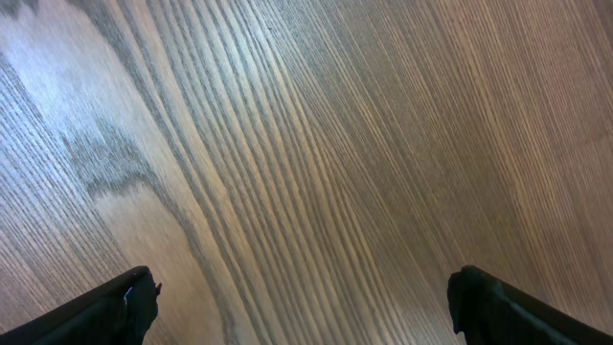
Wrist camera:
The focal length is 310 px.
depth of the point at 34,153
About 19.0 centimeters
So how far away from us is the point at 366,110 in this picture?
About 22.0 centimeters
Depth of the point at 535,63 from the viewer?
About 23.8 centimeters
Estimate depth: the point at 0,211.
About 19.0 centimeters
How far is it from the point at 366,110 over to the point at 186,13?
About 13.4 centimeters
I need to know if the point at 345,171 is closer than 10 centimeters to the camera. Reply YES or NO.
NO
